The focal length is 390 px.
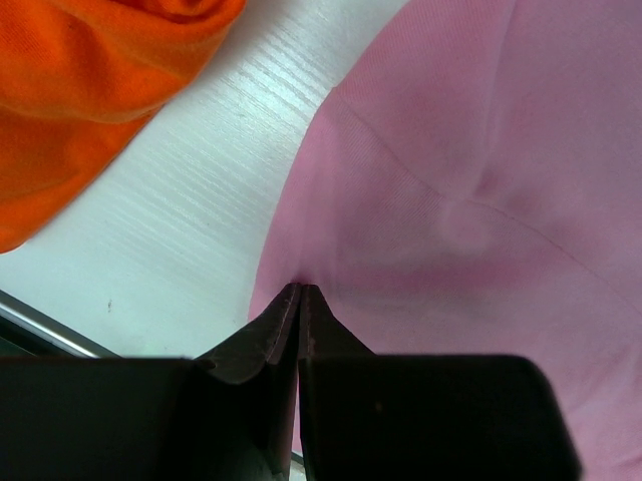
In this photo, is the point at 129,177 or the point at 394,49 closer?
the point at 394,49

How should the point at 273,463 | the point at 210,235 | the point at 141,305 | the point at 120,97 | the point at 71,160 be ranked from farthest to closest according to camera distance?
the point at 141,305, the point at 210,235, the point at 71,160, the point at 120,97, the point at 273,463

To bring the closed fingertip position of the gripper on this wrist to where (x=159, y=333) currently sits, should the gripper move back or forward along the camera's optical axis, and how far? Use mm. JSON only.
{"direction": "forward", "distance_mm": 43}

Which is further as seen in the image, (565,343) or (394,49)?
(565,343)

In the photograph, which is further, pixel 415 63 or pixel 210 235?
pixel 210 235

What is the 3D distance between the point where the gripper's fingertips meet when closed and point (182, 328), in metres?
0.073

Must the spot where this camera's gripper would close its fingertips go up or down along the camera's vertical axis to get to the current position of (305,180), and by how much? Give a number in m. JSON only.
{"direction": "up", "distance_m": 0.039}

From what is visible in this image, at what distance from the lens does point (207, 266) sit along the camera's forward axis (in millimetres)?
163

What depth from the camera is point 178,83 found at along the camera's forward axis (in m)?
0.101

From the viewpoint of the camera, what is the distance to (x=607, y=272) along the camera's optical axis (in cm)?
13.0

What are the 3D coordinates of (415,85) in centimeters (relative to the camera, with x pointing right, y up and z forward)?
(2.8, 4.6, 11.1)

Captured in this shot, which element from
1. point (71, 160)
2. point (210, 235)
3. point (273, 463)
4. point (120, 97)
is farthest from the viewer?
point (210, 235)

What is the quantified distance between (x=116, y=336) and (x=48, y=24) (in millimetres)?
157

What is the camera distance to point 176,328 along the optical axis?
0.188 meters

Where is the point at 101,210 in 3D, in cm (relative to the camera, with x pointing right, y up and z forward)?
(-8.8, 1.4, 15.9)

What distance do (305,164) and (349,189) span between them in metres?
0.017

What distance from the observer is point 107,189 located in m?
0.152

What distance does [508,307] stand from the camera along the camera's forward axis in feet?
0.477

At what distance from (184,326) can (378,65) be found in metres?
0.142

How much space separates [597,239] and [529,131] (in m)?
0.045

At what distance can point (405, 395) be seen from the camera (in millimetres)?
32

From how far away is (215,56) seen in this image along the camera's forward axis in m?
0.118

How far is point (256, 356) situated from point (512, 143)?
0.093m

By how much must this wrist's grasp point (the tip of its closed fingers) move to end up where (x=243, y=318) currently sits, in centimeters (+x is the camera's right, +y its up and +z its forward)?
(-2.8, -1.5, 2.6)

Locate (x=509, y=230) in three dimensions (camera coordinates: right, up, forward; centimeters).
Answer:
(6.4, 0.5, 13.0)

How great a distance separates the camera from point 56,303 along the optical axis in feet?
0.645
